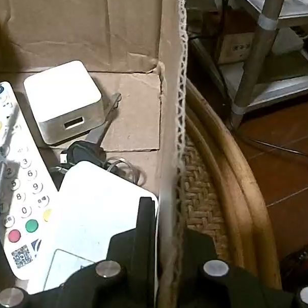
Please work out how wide the white charger cube at (64, 100) is.
Answer:
~1.8 inches
checking depth order, the remote control at (24, 186) or the white flat box at (89, 222) nearer the camera?
Answer:
the white flat box
